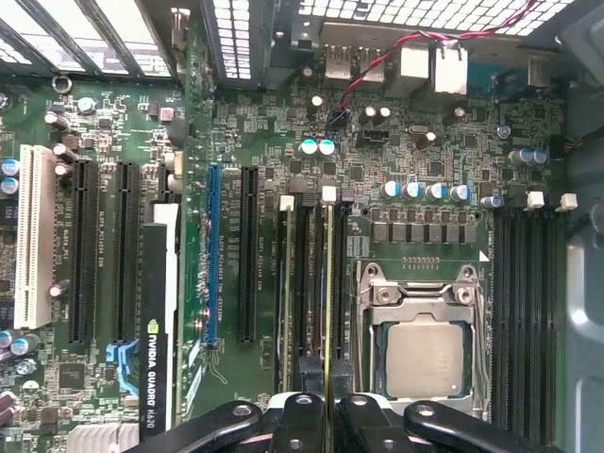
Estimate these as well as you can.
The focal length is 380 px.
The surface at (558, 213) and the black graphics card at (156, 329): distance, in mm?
220 mm
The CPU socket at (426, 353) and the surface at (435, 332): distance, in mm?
12 mm
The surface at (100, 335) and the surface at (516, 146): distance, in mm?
252 mm
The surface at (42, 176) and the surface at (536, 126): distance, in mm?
268 mm
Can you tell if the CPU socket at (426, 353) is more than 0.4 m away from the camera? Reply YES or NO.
NO
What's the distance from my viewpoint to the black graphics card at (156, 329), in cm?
12.5 cm
